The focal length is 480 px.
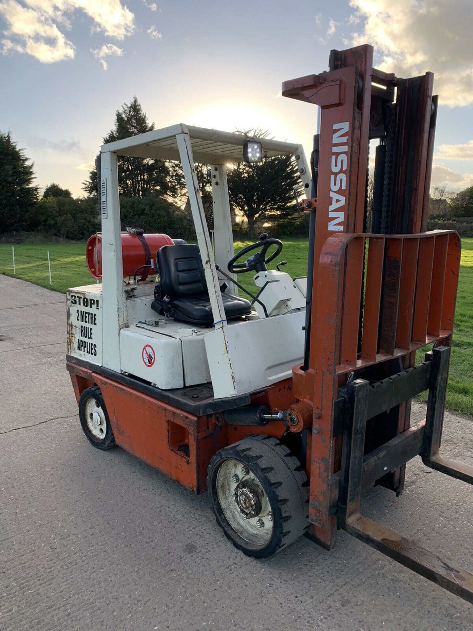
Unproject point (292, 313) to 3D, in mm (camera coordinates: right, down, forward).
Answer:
(426, -16, 3705)

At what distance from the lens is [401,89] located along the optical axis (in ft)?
9.84

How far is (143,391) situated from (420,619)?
2332 mm

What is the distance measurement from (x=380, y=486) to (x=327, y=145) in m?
2.67

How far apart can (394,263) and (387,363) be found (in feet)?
2.95

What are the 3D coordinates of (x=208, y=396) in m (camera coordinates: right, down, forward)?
(-0.20, 0.58, 3.45)

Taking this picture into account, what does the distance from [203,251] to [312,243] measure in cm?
74

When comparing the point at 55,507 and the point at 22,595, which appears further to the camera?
the point at 55,507

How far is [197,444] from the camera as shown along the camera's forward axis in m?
3.40

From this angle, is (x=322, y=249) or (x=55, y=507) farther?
(x=55, y=507)

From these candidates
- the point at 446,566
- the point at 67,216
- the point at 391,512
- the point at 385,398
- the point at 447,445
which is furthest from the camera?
the point at 67,216

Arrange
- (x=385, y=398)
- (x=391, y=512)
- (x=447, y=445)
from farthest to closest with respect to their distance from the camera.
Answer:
1. (x=447, y=445)
2. (x=391, y=512)
3. (x=385, y=398)

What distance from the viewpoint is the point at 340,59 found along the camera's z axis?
2.66m

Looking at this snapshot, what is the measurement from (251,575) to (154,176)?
34527mm

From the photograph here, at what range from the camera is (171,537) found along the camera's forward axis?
10.9 feet

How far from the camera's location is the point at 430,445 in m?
3.47

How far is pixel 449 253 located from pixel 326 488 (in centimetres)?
180

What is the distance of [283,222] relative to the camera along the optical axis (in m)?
36.0

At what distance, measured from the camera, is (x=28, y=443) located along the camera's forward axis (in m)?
4.79

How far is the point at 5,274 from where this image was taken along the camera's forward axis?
18.9 meters

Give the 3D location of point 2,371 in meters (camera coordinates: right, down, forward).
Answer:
(-3.45, 0.82, 7.12)

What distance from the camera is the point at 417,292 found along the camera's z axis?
10.0ft

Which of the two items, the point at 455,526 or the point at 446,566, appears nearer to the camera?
the point at 446,566
